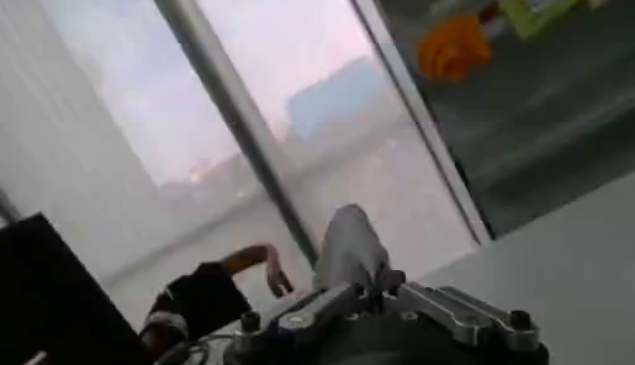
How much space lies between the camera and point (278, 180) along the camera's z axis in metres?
1.886

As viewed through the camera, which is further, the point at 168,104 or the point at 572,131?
the point at 168,104

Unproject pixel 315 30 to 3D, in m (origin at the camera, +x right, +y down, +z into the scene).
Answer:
(-0.009, -0.636, 1.694)

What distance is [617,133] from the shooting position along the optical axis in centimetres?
139.8

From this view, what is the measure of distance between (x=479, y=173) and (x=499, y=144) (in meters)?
0.186

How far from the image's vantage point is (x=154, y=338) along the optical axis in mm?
1556

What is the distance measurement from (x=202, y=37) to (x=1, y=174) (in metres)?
1.218

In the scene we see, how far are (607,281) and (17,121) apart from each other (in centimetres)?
236.1

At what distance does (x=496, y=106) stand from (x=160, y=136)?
1.460 metres

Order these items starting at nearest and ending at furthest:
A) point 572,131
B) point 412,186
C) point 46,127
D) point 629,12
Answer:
1. point 572,131
2. point 629,12
3. point 412,186
4. point 46,127

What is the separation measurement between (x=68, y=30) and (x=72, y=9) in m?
0.092

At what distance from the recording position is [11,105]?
1.981 m

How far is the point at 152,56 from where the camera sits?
1838 mm

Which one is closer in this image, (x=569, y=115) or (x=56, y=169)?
(x=569, y=115)

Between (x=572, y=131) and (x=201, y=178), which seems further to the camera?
(x=201, y=178)

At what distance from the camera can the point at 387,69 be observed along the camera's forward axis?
1673 millimetres

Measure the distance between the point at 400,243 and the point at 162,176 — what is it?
1158 mm

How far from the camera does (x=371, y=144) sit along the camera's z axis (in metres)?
1.772

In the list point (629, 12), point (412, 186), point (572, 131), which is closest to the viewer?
point (572, 131)

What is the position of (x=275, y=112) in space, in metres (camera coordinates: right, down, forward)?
(-0.182, -0.308, 1.816)

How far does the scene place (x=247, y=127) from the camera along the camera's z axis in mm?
1851

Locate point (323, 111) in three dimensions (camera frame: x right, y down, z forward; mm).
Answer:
(29, -309, 1776)

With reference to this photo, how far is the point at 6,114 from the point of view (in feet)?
6.542
